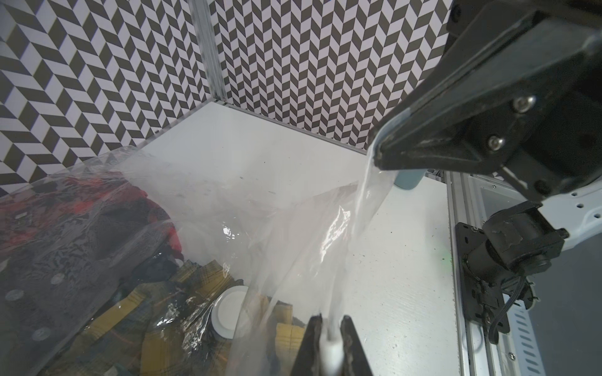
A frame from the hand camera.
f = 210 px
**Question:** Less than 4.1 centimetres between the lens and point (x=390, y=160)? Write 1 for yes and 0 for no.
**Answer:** 0

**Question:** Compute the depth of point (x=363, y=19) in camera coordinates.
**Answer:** 42.9 centimetres

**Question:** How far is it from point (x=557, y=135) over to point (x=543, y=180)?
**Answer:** 1.9 centimetres

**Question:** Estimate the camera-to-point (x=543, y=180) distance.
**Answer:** 9.9 centimetres

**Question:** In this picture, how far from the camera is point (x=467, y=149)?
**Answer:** 10.9 centimetres

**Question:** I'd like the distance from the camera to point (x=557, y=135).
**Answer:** 9.3 centimetres

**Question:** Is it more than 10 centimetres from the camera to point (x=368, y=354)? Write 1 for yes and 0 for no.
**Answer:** 1

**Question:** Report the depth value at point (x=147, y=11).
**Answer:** 42.1 centimetres

